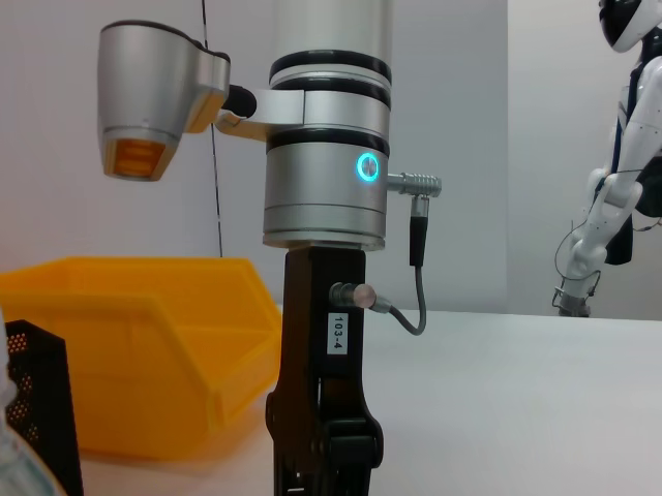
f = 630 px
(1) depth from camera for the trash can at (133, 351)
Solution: approx. 41.3 centimetres
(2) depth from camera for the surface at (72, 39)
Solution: approx. 62.9 centimetres
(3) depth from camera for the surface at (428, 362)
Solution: approx. 61.4 centimetres
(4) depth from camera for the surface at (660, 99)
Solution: approx. 165.3 centimetres
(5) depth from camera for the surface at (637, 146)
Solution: approx. 169.7 centimetres
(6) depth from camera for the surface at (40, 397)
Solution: approx. 33.9 centimetres
